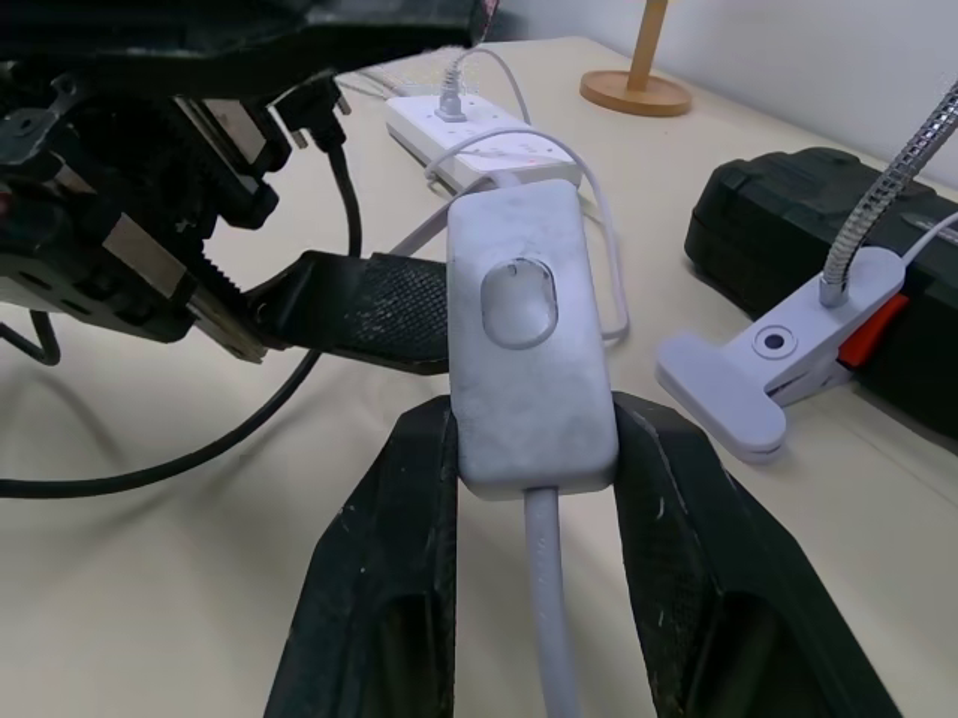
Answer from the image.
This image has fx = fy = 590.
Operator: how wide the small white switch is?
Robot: 0.012m
